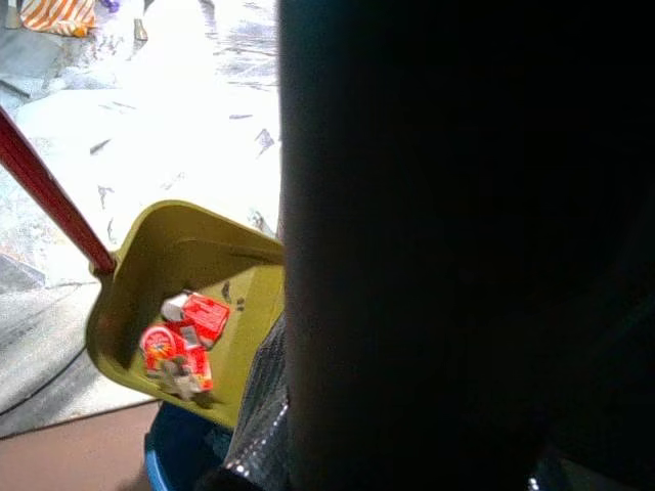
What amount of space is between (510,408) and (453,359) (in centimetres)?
1.3

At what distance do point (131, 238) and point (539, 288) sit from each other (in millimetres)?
516

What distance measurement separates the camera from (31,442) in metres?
0.741

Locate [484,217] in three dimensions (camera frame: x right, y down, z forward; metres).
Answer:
(0.020, -0.003, 0.052)

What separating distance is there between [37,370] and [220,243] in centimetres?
53.0

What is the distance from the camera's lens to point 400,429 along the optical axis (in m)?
0.064

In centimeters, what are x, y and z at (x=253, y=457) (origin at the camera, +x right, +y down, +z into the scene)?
(-1.2, 3.5, 6.7)

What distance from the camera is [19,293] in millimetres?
930

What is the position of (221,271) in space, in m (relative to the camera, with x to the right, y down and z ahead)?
(-0.151, 0.045, 0.604)

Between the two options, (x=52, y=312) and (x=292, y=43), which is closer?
(x=292, y=43)

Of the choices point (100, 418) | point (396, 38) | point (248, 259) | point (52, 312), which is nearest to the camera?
point (396, 38)

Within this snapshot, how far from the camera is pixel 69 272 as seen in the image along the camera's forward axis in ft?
3.232

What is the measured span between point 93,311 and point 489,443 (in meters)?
0.481

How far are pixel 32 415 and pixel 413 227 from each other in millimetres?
959

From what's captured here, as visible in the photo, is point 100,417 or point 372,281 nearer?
point 372,281

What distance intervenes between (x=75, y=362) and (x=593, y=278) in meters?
0.987

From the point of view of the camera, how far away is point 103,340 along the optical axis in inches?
18.55

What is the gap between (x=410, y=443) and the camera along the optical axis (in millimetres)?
65

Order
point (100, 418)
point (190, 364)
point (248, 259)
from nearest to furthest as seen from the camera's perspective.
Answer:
point (190, 364) → point (248, 259) → point (100, 418)

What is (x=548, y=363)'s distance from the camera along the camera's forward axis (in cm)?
6.0

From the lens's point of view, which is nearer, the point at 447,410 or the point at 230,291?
the point at 447,410

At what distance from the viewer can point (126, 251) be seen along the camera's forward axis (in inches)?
19.25

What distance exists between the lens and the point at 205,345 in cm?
56.0
